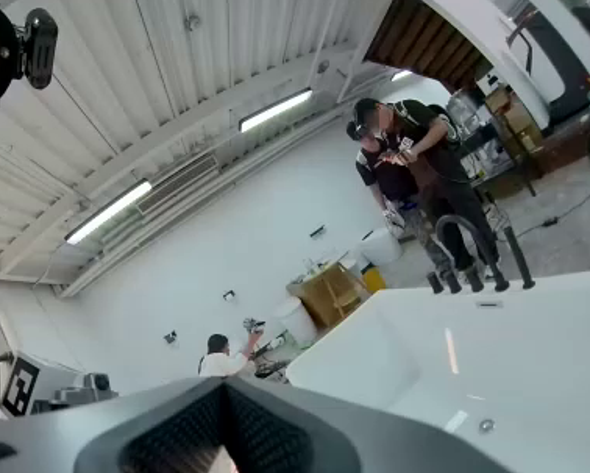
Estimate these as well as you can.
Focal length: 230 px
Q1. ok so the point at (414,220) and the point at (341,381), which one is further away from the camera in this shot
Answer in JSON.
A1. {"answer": "point at (414,220)"}

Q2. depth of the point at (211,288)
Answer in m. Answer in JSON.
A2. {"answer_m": 3.15}

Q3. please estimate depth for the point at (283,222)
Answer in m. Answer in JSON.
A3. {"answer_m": 3.64}

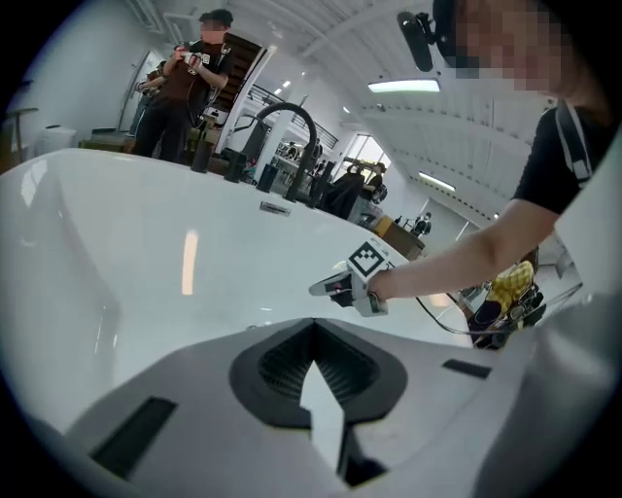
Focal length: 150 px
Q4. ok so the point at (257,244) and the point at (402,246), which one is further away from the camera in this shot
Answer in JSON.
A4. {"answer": "point at (402,246)"}

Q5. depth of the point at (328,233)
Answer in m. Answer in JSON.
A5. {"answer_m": 0.61}

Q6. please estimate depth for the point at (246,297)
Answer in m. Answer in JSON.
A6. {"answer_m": 0.53}

